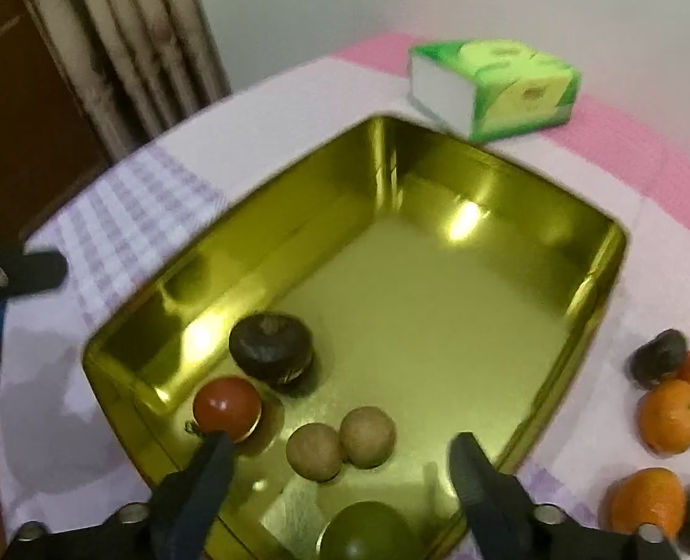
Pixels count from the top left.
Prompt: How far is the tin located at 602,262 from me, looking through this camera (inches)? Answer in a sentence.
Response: Measured from the camera, the tin located at 602,262 is 7.2 in away.

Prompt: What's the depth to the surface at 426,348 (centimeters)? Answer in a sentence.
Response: The z-distance from the camera to the surface at 426,348 is 18.6 cm.

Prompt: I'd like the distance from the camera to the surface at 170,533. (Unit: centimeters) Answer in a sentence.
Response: The depth of the surface at 170,533 is 6.0 cm.

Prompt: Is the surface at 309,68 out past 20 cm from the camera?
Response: Yes

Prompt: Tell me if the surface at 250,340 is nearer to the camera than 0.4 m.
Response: Yes

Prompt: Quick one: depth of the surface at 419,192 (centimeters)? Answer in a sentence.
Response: The range from the camera to the surface at 419,192 is 25.5 cm.

